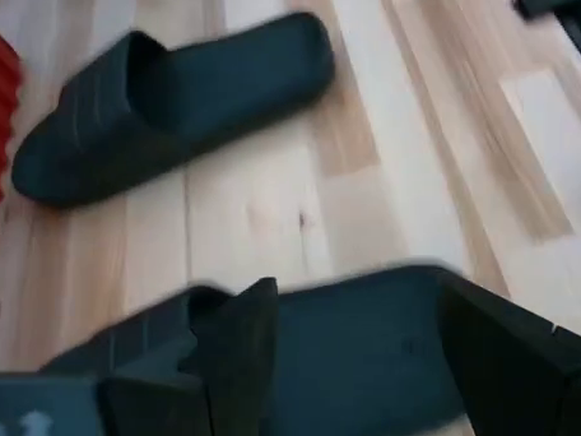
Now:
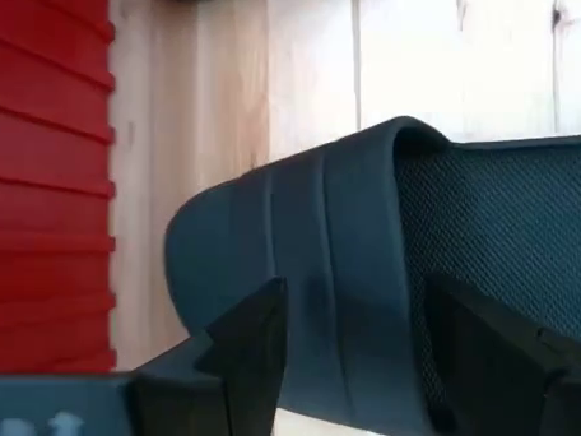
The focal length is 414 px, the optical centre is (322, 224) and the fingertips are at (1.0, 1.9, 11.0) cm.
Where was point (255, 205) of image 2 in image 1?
[103, 354]
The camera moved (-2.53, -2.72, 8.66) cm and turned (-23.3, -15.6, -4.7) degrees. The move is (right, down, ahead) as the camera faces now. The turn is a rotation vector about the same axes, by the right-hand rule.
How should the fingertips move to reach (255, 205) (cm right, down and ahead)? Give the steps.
Same point in image 1: (103, 354)
Lens distortion: small
Corrected for the turn = (103, 354) rotated by (23.3, 15.6, 4.7) degrees = (235, 165)
Shift in y = 165 - 205 = -40 px
Pixels from centre = 165 - 224 = -59 px
Depth = (focal length × move down - pixels from centre × move ahead) / shift = (414 × (-2.72) - (-59) × 8.66) / (-40) = (-1126.08 - (-510.94)) / (-40) = -615.14 / (-40) = 15.4 cm
Right of the camera = (x - centre x) × depth / focal length = (255 - 322) × 15.4 / 414 = -2.5 cm
Down from the camera = (y - centre y) × depth / focal length = (205 - 224) × 15.4 / 414 = -0.7 cm
Offset = (right, down, depth) - fingertips = (-2.5, -0.7, 15.4) - (1.0, 1.9, 11.0) = (-3.5, -2.6, 4.4) cm
Between the fingers? no
